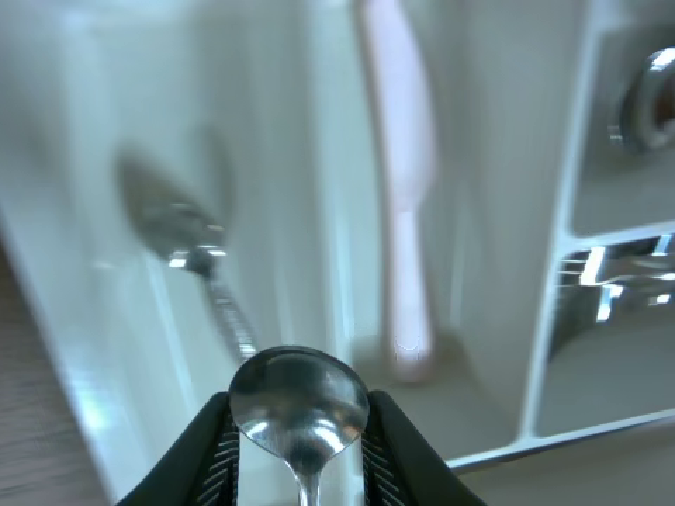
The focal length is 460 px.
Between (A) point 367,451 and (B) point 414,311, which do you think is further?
(B) point 414,311

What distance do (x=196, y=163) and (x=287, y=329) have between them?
8.5 cm

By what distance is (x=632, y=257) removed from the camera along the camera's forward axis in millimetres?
233

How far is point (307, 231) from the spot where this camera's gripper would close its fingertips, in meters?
0.105

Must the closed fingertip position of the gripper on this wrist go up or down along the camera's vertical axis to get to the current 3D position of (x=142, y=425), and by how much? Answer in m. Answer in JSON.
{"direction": "down", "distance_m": 0.037}

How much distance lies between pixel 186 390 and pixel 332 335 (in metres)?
0.074

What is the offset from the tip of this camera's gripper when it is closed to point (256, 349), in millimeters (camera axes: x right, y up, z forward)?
(-30, -11, 114)

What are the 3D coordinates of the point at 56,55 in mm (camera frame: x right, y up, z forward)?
(-91, 64, 141)

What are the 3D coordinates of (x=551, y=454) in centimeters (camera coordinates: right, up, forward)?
(13.1, -12.4, 28.8)

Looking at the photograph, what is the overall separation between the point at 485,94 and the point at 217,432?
0.475 ft

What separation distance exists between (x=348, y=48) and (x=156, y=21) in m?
0.066

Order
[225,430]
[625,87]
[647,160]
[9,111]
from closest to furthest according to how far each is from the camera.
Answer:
[225,430] < [9,111] < [625,87] < [647,160]

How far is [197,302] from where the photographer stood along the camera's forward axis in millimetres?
193

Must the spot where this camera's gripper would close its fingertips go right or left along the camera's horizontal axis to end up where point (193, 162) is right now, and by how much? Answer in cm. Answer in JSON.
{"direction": "left", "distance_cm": 4.7}

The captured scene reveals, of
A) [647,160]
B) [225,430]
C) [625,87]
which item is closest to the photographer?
[225,430]

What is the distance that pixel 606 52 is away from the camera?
183mm

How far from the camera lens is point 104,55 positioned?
14.6 cm

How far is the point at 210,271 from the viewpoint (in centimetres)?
18.8

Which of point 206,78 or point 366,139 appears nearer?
point 206,78

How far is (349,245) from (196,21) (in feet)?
0.339

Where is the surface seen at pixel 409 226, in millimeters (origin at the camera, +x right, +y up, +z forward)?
(31, 11, 199)

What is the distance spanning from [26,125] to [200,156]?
60 millimetres

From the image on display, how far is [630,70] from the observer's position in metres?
0.185

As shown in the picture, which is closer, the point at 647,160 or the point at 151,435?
the point at 151,435

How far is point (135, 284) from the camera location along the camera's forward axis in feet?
0.598

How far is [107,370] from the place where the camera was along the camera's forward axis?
17.9 cm

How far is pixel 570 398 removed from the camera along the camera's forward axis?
8.95 inches
